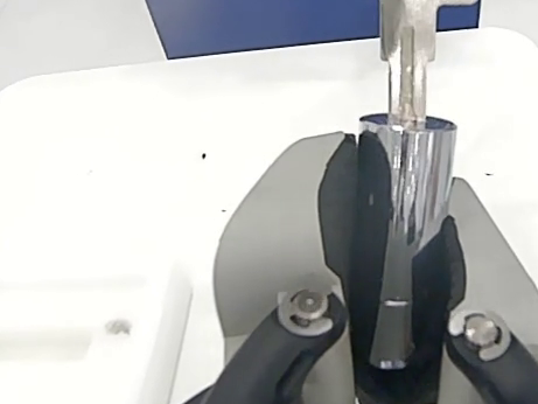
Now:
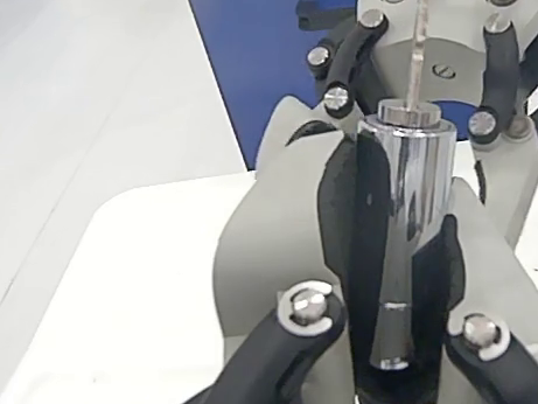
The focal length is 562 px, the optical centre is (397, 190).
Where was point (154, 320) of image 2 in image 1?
[62, 225]
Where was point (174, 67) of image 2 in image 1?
out of view
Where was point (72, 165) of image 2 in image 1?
out of view
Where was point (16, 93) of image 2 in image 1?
out of view
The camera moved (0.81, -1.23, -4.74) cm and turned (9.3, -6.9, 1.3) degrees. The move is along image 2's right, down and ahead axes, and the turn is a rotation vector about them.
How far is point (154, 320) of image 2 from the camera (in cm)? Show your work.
Same point in image 1: (62, 225)
Lens distortion: too large to triangulate
Estimated depth ≈ 53.3 cm
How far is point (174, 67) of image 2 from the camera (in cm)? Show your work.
Same point in image 1: out of view, so can't triangulate
Estimated depth ≈ 234.8 cm
